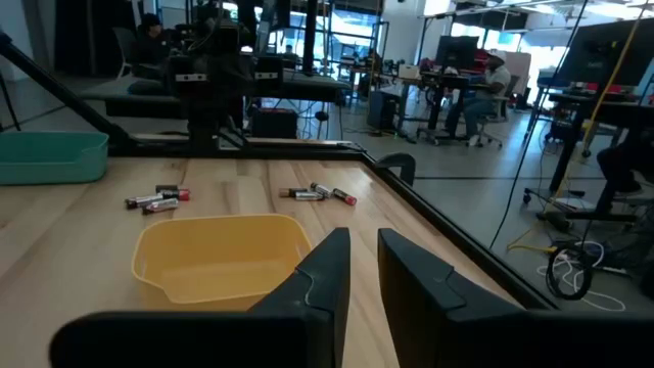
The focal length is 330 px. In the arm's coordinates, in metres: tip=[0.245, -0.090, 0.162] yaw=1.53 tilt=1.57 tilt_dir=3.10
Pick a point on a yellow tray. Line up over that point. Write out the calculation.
Yellow tray: at (217, 260)
Where the gripper would land: below the picture
Gap right in the picture ~ -0.121 m
Gap up in the picture ~ 0.222 m
Picture right, in the arm's axes = (cos(yaw), sin(yaw)) = (cos(1.53), sin(1.53)) = (0.041, 0.999)
Picture up, in the arm's axes = (-sin(yaw), cos(yaw)) = (-0.999, 0.041)
Move = gap right * picture right + gap up * picture up = -0.121 * (0.041, 0.999) + 0.222 * (-0.999, 0.041) = (-0.227, -0.112) m
New position = tip + move = (0.245, -0.090) + (-0.227, -0.112) = (0.018, -0.202) m
Length of the move = sqrt((-0.227)**2 + (-0.112)**2) = 0.253 m
Lined up already (within 0.02 m)? 0.253 >= 0.02, so no
